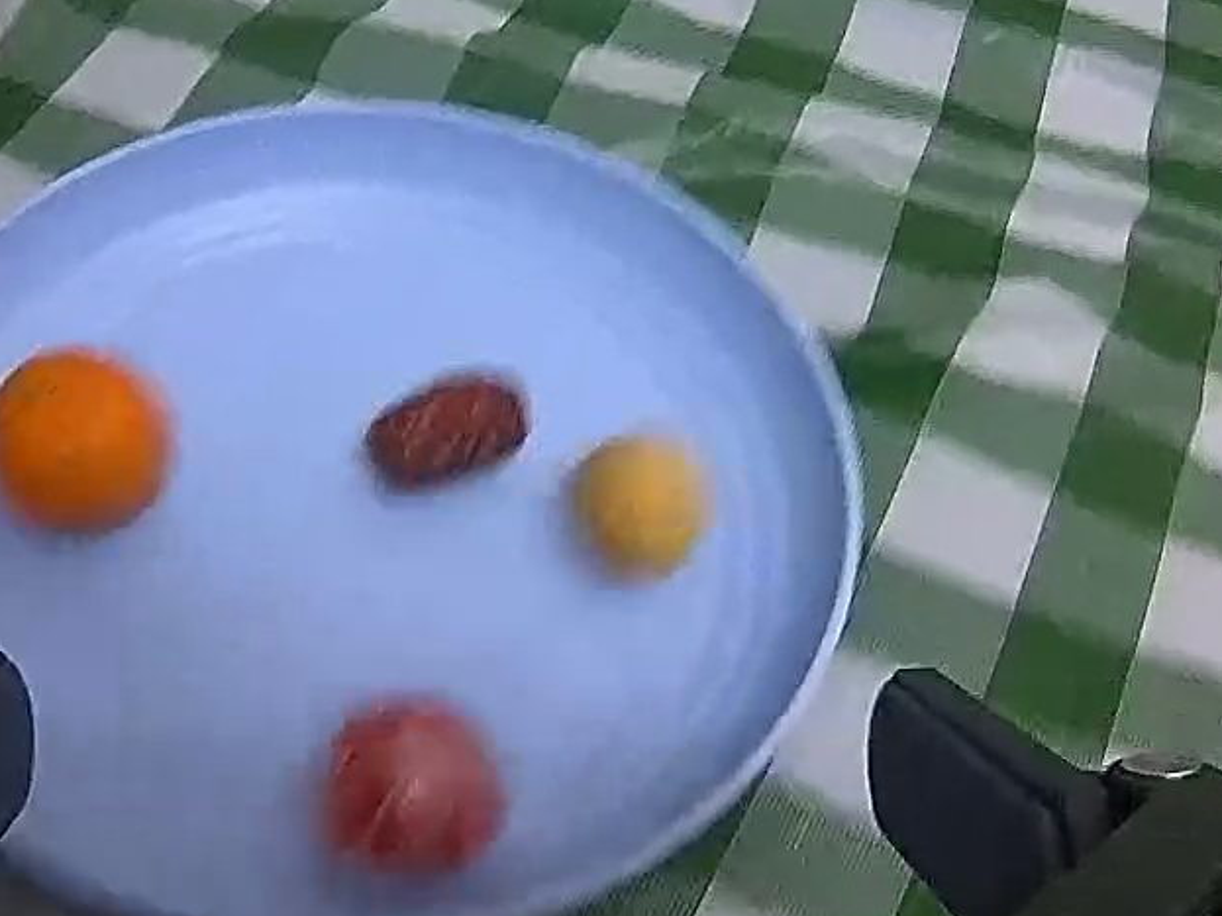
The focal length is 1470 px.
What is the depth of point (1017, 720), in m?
0.266
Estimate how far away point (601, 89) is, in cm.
38.7
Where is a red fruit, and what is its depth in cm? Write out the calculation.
Location: (416, 797)
Endpoints: (324, 785), (501, 785)
Size in pixels = 501 - 324 = 177 px
Physical size ≈ 3.0 cm
Distance from the camera = focal length · physical size / size in pixels = 1470 · 3.0 / 177 = 24.9 cm
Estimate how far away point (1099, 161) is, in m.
0.375
